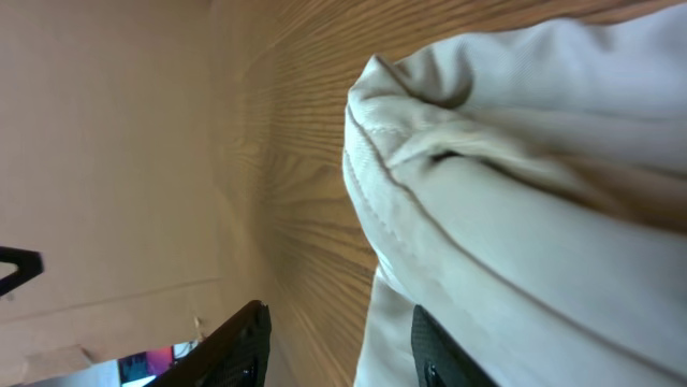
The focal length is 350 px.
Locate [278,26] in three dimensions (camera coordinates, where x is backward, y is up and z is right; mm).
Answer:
(-261, 125, -47)

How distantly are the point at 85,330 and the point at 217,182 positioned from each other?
54.4cm

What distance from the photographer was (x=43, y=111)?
0.673m

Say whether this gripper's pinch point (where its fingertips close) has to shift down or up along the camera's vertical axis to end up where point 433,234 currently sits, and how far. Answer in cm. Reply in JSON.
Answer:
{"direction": "up", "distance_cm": 2.2}

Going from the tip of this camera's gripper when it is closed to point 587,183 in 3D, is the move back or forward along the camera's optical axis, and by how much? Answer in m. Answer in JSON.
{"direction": "back", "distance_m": 0.020}

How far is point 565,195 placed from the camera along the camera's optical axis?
0.080 metres

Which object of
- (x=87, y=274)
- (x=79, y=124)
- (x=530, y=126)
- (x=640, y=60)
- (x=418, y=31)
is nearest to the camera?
(x=640, y=60)

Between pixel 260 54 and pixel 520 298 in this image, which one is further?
pixel 260 54

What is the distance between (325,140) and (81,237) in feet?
2.602

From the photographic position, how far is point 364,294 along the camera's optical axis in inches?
6.55

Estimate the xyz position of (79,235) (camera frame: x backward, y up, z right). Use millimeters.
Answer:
(-748, -95, -565)

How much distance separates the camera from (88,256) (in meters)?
0.764

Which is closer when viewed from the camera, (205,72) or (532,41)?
(532,41)

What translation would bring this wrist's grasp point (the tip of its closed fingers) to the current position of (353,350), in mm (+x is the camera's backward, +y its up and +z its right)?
(-85, -47, 7)

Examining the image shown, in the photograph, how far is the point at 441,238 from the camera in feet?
0.339

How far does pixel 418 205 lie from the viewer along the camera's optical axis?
11.1 cm

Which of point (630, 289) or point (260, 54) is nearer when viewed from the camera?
point (630, 289)

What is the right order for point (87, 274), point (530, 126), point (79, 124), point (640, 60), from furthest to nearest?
point (87, 274), point (79, 124), point (530, 126), point (640, 60)

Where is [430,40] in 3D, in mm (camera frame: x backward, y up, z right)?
(-118, 51, 31)

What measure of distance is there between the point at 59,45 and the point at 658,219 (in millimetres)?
889

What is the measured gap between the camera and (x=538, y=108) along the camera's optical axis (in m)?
0.085

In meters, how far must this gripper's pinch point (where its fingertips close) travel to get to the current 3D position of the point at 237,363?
0.032

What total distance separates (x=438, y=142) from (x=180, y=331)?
0.960 m

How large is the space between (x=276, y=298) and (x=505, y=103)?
0.261 m

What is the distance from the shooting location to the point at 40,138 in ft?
2.235

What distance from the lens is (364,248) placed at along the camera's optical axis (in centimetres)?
16.4
